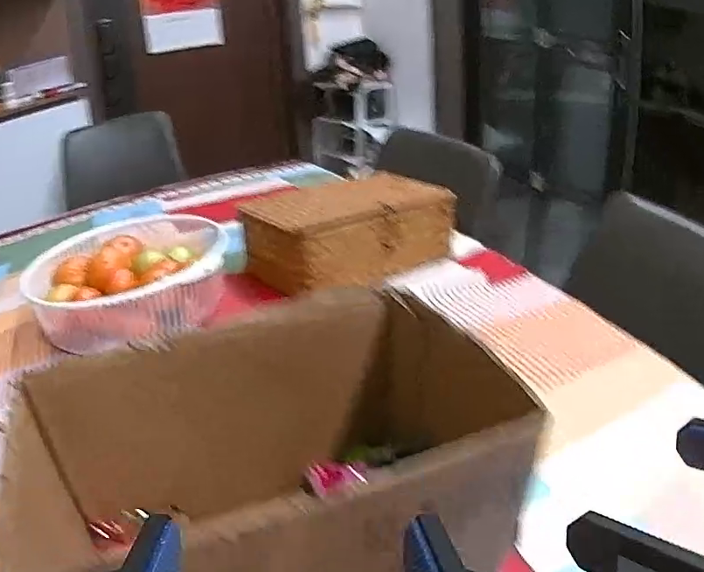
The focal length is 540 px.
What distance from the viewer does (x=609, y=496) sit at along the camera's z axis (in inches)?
14.01

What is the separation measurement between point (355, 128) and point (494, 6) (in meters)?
0.795

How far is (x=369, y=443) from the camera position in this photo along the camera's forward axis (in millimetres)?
371

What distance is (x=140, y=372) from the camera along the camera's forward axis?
27.9 centimetres

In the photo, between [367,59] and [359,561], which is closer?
[359,561]

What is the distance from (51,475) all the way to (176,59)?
92.49 inches

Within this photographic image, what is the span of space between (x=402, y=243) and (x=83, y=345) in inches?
15.72

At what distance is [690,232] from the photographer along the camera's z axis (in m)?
0.620

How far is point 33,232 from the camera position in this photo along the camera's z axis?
99.0 cm

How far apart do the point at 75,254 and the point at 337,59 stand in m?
1.880

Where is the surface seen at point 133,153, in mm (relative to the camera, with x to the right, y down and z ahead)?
(-685, -452, 1606)

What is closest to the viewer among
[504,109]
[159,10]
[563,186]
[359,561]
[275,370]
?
[359,561]

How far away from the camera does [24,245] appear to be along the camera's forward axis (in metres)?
0.923

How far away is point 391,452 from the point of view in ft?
1.145

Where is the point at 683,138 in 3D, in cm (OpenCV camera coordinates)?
(201.8, -99.0, 276.5)

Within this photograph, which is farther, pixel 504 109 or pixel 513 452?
pixel 504 109

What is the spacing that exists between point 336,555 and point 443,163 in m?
0.835

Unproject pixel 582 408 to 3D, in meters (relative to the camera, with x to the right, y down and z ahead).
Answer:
(0.213, 0.103, 0.451)

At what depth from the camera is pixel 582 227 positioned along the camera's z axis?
5.527ft

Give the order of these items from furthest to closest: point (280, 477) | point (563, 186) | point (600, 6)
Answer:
point (563, 186) > point (600, 6) > point (280, 477)

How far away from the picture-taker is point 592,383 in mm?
483

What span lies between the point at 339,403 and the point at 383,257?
1.120ft
